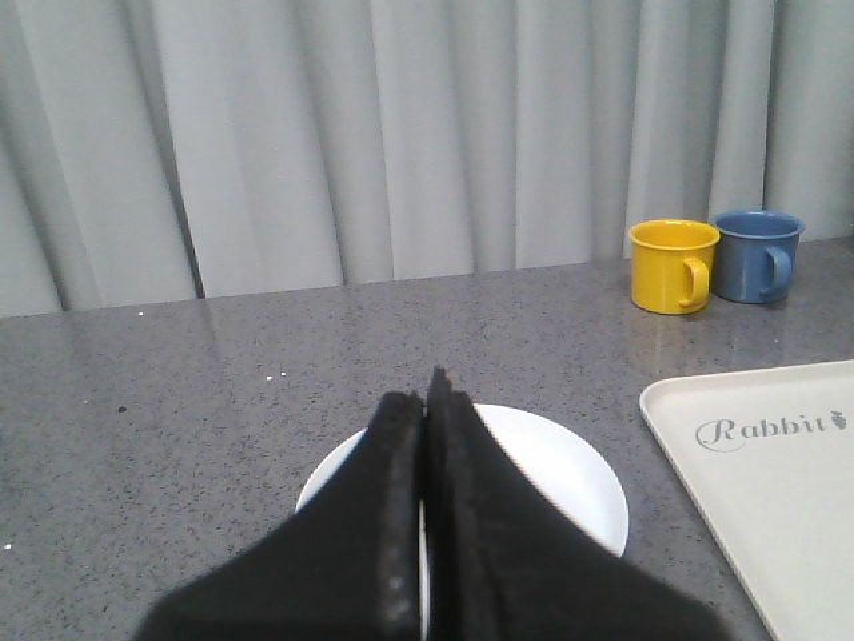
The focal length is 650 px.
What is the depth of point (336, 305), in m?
0.675
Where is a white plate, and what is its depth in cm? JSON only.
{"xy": [558, 461], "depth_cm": 41.2}
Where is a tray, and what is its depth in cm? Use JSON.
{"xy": [757, 444], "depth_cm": 42.1}
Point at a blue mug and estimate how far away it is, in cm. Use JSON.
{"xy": [754, 254], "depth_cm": 58.2}
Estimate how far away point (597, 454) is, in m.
0.398
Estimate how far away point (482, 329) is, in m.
0.602
